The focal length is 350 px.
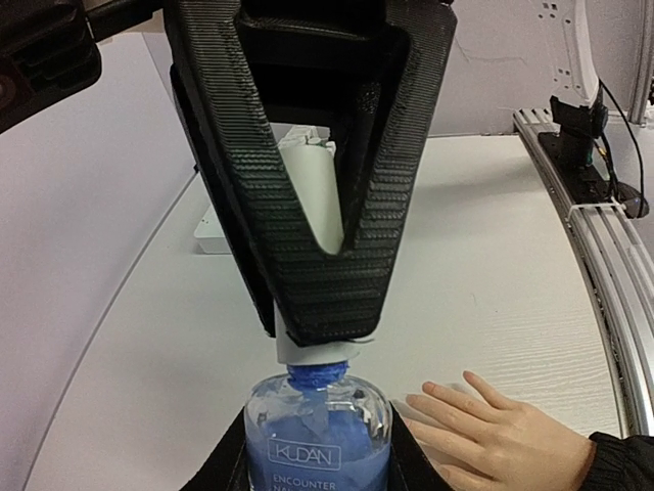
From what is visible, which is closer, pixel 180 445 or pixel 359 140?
pixel 359 140

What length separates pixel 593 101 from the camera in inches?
13.45

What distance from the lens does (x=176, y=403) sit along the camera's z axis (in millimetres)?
363

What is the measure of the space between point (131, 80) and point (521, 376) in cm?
81.0

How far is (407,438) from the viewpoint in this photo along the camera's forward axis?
6.8 cm

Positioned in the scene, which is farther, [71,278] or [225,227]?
[71,278]

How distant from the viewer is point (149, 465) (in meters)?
0.307

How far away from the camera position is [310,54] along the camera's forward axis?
0.071m

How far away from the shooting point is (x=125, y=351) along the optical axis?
43.8 centimetres

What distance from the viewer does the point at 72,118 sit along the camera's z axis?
1.533 feet

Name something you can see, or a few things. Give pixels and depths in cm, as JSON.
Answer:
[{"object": "blue polish bottle", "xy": [319, 435], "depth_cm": 5.9}, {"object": "white cap", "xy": [310, 199], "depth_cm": 6.4}]

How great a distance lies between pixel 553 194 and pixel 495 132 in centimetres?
24.2

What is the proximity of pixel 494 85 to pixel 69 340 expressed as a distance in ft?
2.930

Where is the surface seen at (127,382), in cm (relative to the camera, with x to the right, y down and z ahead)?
(-25.8, 19.3, 39.8)

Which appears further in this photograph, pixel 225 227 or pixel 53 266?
pixel 53 266

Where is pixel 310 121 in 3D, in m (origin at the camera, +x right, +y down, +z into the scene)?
(-0.002, -0.035, 0.099)

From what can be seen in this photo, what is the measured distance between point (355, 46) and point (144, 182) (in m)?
0.690

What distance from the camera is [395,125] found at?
6.4cm
